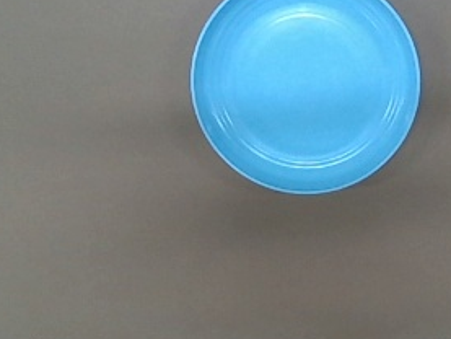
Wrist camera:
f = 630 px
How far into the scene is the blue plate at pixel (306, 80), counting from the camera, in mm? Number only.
561
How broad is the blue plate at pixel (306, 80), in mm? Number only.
199
